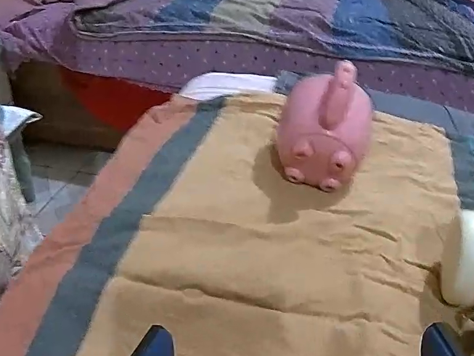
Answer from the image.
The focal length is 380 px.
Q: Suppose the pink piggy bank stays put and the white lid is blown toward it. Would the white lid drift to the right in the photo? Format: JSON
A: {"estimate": "no"}
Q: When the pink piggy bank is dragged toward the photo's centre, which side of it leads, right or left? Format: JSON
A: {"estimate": "left"}
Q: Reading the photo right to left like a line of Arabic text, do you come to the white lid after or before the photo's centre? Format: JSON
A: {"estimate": "before"}
